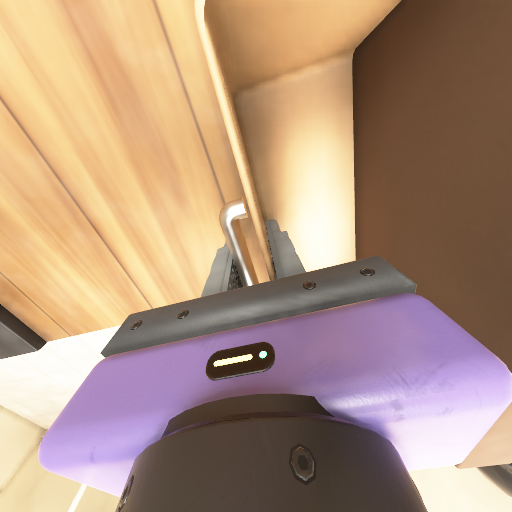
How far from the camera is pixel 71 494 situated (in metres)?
1.590

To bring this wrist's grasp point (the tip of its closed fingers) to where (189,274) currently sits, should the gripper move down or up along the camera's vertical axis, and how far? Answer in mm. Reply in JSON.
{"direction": "down", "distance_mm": 43}

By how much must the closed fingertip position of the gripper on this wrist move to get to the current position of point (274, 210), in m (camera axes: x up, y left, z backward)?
(0.022, -0.019, 0.011)

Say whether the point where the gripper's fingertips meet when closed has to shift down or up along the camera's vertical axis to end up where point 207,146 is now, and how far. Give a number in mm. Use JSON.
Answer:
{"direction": "up", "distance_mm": 76}

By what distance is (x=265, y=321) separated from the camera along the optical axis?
0.062 meters

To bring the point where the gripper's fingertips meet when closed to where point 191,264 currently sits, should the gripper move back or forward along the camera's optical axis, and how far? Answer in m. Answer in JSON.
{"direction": "forward", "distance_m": 0.033}

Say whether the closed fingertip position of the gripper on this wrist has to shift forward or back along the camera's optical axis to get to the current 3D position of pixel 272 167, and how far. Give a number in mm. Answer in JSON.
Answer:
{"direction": "back", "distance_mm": 28}

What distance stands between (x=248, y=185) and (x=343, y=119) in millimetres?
125

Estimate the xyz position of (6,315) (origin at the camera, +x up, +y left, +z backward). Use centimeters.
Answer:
(-7.8, 32.5, -24.1)

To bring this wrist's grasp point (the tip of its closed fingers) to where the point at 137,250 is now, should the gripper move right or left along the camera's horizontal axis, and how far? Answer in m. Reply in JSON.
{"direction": "left", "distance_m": 0.132}

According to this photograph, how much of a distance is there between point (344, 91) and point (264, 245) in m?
0.138

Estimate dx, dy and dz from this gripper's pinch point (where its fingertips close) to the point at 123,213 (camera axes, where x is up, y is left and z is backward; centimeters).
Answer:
(2.3, 13.3, -0.3)

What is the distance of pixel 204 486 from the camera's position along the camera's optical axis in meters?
0.026

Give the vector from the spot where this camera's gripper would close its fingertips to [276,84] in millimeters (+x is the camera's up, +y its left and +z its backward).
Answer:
(101, -16, 54)

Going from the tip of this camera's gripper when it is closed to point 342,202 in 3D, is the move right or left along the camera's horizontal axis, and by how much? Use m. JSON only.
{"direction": "right", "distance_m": 0.082}

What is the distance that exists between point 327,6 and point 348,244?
16.2 cm

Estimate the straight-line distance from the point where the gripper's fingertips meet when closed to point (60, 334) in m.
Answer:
0.323

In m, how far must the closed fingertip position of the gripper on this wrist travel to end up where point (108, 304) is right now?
0.218

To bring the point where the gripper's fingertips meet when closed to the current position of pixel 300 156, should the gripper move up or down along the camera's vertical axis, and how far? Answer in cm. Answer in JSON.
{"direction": "up", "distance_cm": 6.2}

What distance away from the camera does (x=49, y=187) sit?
17.5 cm
